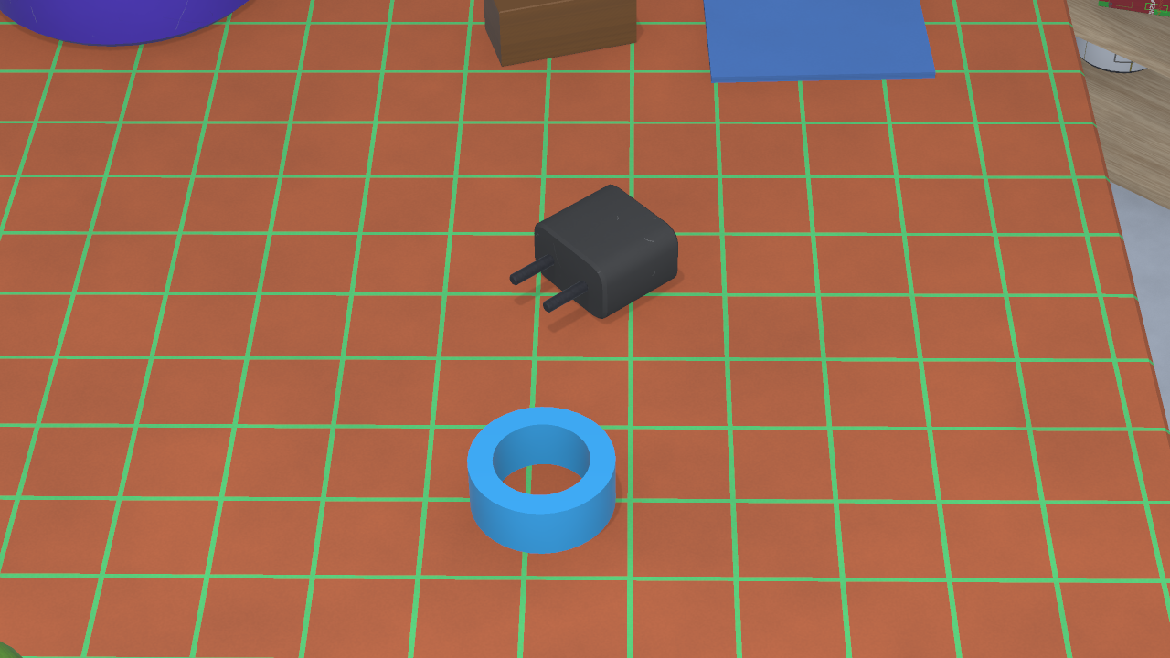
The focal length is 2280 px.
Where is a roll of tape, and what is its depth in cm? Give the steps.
Location: (544, 513)
Edge pixels: (469, 480), (615, 480)
Size in pixels = 615 - 469 = 146 px
Physical size ≈ 4.7 cm
Depth = focal length × physical size / size in pixels = 2280 × 4.7 / 146 = 73.4 cm
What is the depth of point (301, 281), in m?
0.838
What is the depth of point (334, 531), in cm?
74.8
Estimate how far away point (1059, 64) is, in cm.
93.1
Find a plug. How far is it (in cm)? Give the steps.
Location: (602, 252)
Edge pixels: (565, 208), (621, 307)
Size in pixels = √((621 - 565)² + (307 - 208)²) = 114 px
Physical size ≈ 4.2 cm
Depth = focal length × physical size / size in pixels = 2280 × 4.2 / 114 = 84.0 cm
